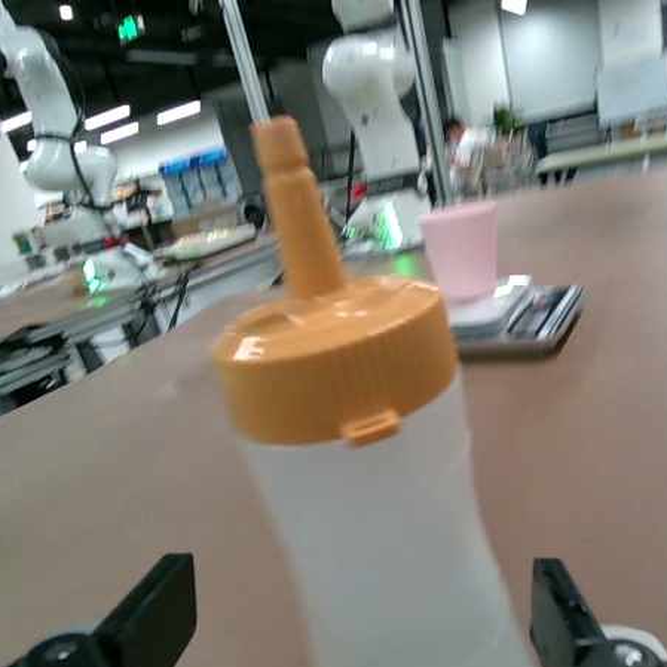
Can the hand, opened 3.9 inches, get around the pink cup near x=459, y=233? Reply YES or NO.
YES.
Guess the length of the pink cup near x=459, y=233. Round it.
4 inches.
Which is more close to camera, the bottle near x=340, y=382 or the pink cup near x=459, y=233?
The bottle.
